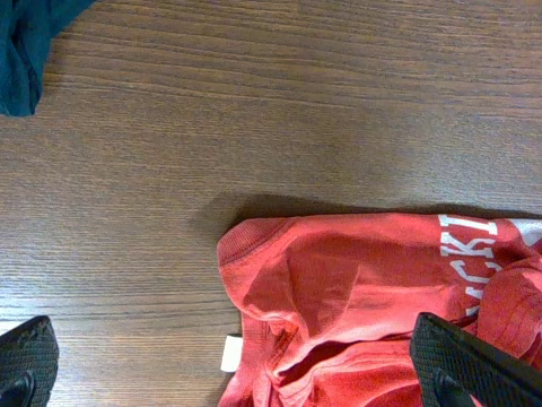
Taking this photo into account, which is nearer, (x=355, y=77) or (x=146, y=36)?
(x=146, y=36)

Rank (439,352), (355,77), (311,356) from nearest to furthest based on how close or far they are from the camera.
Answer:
(439,352) < (355,77) < (311,356)

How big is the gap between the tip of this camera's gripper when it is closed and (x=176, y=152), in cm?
15.9

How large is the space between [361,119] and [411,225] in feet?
0.280

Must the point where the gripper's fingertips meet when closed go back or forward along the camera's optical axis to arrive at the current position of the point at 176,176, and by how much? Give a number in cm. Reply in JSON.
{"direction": "forward", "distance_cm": 14.0}

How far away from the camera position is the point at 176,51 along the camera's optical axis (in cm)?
21.1

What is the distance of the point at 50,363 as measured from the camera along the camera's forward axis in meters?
0.088

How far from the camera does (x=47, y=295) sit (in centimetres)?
24.4

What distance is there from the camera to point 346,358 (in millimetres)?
266

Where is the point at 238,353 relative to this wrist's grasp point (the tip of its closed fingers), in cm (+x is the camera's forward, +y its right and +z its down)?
(19.4, -1.6, 8.4)

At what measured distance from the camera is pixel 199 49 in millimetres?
213

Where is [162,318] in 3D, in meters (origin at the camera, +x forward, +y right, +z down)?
(0.266, -0.081, 0.085)

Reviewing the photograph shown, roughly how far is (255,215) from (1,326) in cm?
20.0

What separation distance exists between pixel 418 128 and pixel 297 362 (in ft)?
0.584

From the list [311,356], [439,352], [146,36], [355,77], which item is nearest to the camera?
[439,352]

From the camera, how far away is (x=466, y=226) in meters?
0.274

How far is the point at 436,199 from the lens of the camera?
0.276 m

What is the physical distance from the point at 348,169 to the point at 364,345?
12.6 centimetres

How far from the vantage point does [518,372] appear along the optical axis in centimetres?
6.7

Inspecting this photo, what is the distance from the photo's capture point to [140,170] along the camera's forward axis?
22.9cm

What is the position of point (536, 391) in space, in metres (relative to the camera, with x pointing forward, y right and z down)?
(0.062, 0.042, 0.030)

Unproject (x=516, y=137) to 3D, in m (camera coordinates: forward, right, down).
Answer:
(0.272, 0.172, -0.046)

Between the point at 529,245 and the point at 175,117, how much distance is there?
27.2 cm

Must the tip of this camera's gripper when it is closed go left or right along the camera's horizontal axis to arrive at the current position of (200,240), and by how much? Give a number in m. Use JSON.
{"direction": "left", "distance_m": 0.040}

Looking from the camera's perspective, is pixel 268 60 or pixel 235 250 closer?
pixel 268 60

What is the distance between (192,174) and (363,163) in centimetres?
11.5
